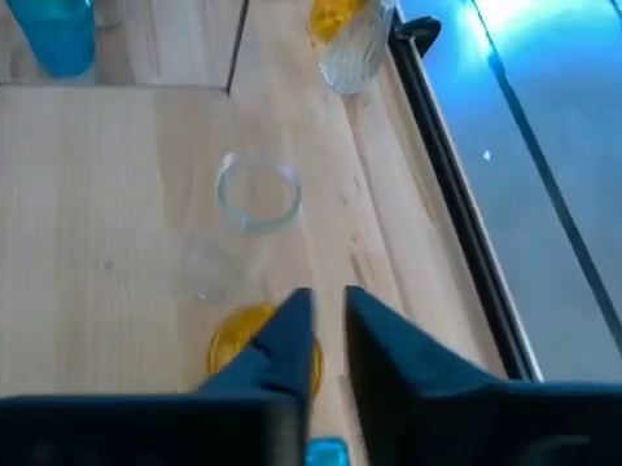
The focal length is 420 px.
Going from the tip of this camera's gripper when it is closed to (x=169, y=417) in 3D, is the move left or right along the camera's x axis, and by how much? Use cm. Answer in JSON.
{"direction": "left", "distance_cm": 1.7}

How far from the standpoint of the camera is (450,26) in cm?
216.8

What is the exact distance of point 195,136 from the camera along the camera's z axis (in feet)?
1.261

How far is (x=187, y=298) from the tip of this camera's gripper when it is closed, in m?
0.245

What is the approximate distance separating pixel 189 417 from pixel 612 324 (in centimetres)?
209.8

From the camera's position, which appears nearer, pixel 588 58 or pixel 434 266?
pixel 434 266

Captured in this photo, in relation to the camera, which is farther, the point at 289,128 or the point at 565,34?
the point at 565,34

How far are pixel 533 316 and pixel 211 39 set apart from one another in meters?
1.555

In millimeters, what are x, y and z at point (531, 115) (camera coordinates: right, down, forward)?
(1056, -563, 2080)

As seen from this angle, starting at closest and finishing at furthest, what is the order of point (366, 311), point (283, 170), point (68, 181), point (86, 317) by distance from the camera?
point (366, 311) → point (86, 317) → point (68, 181) → point (283, 170)

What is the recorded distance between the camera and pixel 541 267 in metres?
1.717

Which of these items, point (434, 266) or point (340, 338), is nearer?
point (340, 338)

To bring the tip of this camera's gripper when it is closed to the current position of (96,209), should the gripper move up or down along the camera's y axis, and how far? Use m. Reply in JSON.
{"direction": "up", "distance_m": 0.038}

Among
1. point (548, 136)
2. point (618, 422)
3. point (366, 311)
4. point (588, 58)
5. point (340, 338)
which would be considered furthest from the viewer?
point (588, 58)

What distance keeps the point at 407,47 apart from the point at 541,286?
1.411 meters

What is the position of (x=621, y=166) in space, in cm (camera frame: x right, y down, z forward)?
(151.6, -32.7, 214.0)

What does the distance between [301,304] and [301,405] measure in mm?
36

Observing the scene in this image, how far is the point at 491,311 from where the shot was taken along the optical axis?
46.2 cm

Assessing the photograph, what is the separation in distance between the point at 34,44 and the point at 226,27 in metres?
0.214

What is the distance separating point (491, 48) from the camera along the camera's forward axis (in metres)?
2.201

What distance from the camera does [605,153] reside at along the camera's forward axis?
2142 millimetres

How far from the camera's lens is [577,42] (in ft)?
8.072

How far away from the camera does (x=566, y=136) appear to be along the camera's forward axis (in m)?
2.100

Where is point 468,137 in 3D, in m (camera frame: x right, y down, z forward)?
(0.682, -0.415, 1.882)

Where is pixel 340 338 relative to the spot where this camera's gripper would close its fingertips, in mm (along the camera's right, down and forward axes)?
(22, 82, 295)

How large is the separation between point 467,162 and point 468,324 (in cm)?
149.8

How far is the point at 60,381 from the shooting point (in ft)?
0.917
